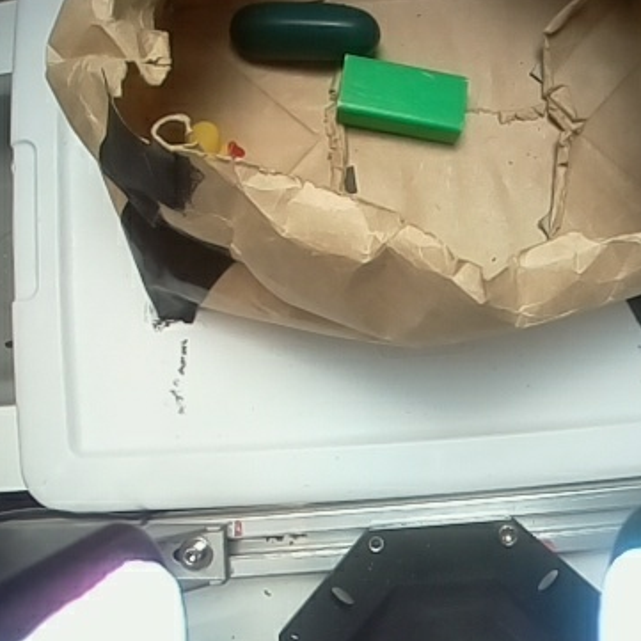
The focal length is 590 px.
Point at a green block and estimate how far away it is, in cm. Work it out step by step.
Location: (402, 98)
Edges: (337, 88), (466, 114)
Size in pixels = √((466 - 337)² + (114 - 88)²) = 132 px
Physical size ≈ 7.1 cm
Depth = focal length · physical size / size in pixels = 590 · 7.1 / 132 = 31.7 cm
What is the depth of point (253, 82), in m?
0.33
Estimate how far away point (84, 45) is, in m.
0.21
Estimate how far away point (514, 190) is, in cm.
31.8
